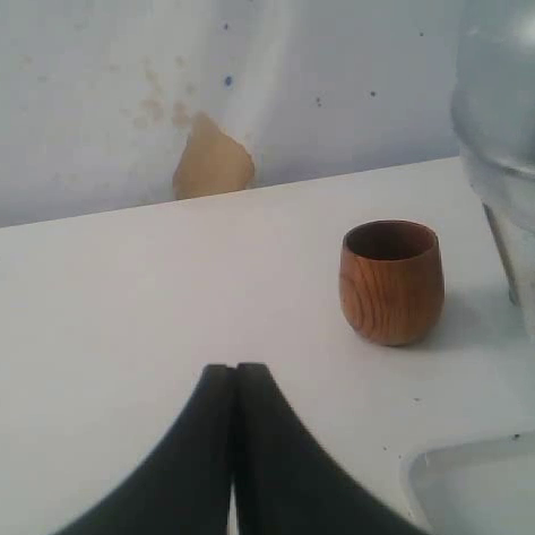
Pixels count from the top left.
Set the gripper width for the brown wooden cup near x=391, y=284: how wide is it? 71 mm
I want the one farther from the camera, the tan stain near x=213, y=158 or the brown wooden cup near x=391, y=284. the tan stain
